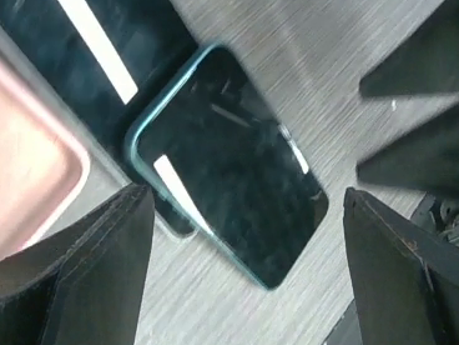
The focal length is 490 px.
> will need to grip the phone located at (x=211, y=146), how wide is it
7.3 centimeters, roughly.
